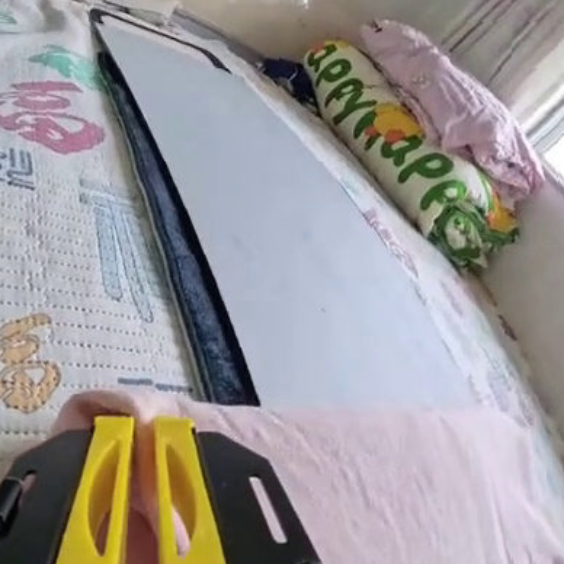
**What's the camera's distance to the surface at (x=57, y=319), in centimeters?**
25.7 cm

**Please report the distance between the lens and the surface at (x=231, y=137). I need it in centimeters.**
75.8 cm

**In this picture, how far from the camera is the surface at (x=57, y=249), in centimeters?**
30.6 cm

**Which of the surface at (x=295, y=204) or the surface at (x=329, y=487) is the shorter distance from the camera?**
the surface at (x=329, y=487)

**Estimate the distance from the camera to the surface at (x=121, y=220). I need it in centimeters.**
38.8 cm

